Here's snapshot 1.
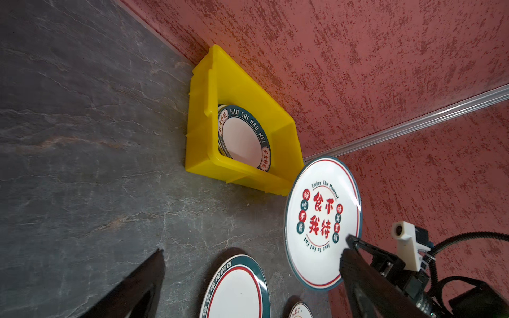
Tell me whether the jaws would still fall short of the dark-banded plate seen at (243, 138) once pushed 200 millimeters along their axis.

Yes.

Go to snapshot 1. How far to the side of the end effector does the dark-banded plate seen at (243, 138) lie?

Left 24 millimeters.

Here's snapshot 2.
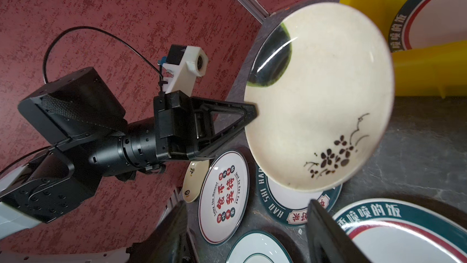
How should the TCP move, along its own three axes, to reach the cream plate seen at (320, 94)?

Right 65 millimeters, up 26 millimeters, forward 85 millimeters.

